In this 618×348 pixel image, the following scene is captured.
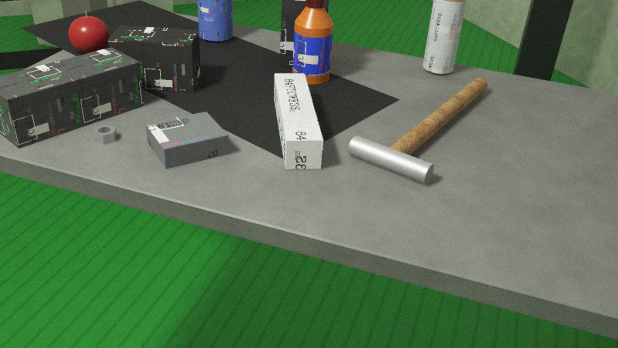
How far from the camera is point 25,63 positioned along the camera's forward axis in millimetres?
2494

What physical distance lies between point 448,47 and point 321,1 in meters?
0.236

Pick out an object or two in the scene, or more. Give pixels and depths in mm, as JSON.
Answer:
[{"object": "can", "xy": [444, 31], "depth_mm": 1009}, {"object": "bottle", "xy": [313, 41], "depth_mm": 951}, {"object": "box", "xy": [162, 55], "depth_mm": 909}]

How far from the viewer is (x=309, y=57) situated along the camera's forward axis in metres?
0.966

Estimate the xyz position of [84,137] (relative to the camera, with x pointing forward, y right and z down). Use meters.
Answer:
(0.810, -0.295, -0.048)

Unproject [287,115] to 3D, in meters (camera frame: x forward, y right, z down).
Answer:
(0.801, -0.028, -0.076)

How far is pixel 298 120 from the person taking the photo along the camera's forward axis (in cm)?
79.2

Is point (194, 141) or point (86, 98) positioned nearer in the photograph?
point (194, 141)

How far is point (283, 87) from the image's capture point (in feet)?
2.868

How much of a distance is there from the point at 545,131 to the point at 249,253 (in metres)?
1.286

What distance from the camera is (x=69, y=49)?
1.054m

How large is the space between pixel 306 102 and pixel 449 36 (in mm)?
322

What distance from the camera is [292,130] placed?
76.8 centimetres

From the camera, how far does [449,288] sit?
63.2cm

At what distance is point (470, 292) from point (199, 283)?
137.5 centimetres

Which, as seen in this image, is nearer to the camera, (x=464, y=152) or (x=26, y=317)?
(x=464, y=152)

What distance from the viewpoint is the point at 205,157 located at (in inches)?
30.61

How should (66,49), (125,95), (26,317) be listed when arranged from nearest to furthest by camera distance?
(125,95)
(66,49)
(26,317)
